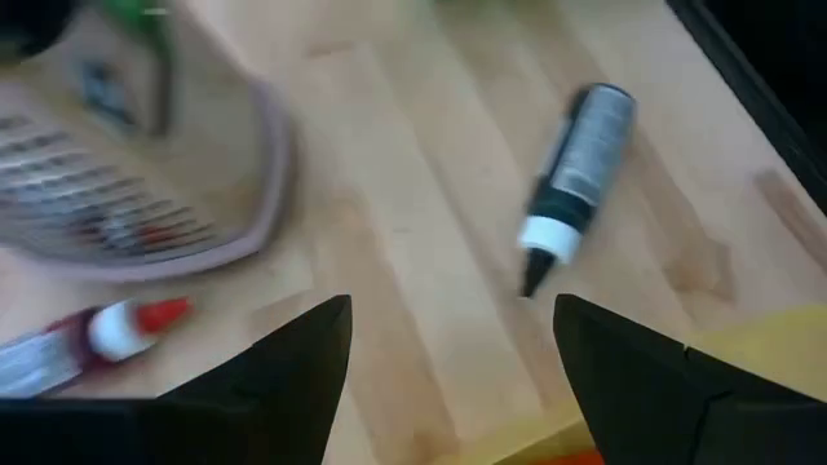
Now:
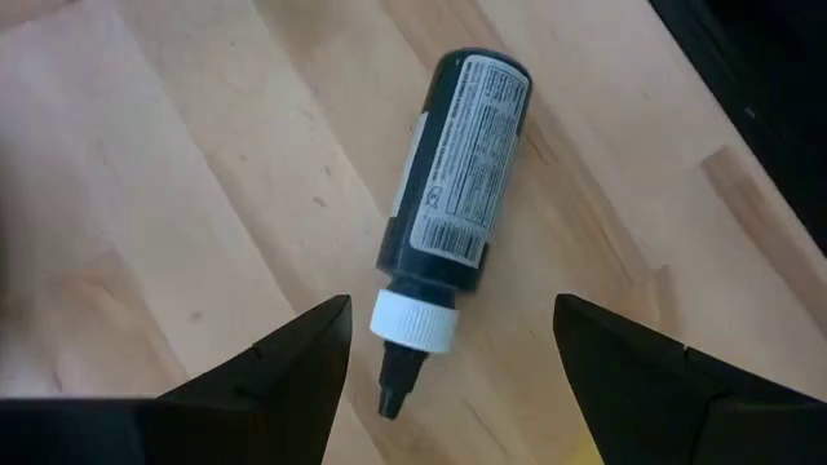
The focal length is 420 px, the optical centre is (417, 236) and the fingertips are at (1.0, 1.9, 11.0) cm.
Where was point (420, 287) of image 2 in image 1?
[559, 212]
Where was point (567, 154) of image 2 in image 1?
[654, 161]
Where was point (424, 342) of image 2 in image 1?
[556, 247]
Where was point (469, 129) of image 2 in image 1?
[594, 126]
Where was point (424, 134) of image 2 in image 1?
[564, 128]
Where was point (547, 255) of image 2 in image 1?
[636, 223]
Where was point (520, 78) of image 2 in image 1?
[628, 100]
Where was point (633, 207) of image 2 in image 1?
[701, 200]
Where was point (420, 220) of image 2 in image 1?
[561, 173]
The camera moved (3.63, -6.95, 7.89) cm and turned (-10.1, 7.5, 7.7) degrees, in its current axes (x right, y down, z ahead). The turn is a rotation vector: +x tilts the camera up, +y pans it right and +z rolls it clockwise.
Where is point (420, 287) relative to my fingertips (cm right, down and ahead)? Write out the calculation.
Match in image 1: (559, 212)
Lens distortion: small
With the camera's turn undone = (559, 212) rotated by (10.1, -7.5, -7.7) degrees = (494, 123)
Parallax in y = 123 - 287 = -164 px
Pixels from centre = 123 - 236 = -113 px
Depth = (focal length * move down - pixels from centre * move ahead) / parallax = (420 * (-6.95) - (-113) * 7.89) / (-164) = (-2919 - (-891.57)) / (-164) = -2027.43 / (-164) = 12.4 cm
Right of the camera = (x - centre x) * depth / focal length = (420 - 417) * 12.4 / 420 = 0.1 cm
Down from the camera = (y - centre y) * depth / focal length = (287 - 236) * 12.4 / 420 = 1.5 cm
From the fingertips = (right, down, depth) - fingertips = (0.1, 1.5, 12.4) - (1.0, 1.9, 11.0) = (-0.9, -0.4, 1.4) cm
If I closed now, would that point be between the fingertips? maybe
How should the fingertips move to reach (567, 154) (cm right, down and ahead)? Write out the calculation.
Match in image 1: (654, 161)
Lens distortion: small
With the camera's turn undone = (654, 161) rotated by (10.1, -7.5, -7.7) degrees = (580, 61)
Parallax in y = 61 - 154 = -93 px
Pixels from centre = 61 - 236 = -175 px
Depth = (focal length * move down - pixels from centre * move ahead) / parallax = (420 * (-6.95) - (-175) * 7.89) / (-93) = (-2919 - (-1380.75)) / (-93) = -1538.25 / (-93) = 16.5 cm
Right of the camera = (x - centre x) * depth / focal length = (567 - 417) * 16.5 / 420 = 5.9 cm
Down from the camera = (y - centre y) * depth / focal length = (154 - 236) * 16.5 / 420 = -3.2 cm
From the fingertips = (right, down, depth) - fingertips = (5.9, -3.2, 16.5) - (1.0, 1.9, 11.0) = (4.9, -5.1, 5.5) cm
If I closed now, would that point be between the fingertips? no
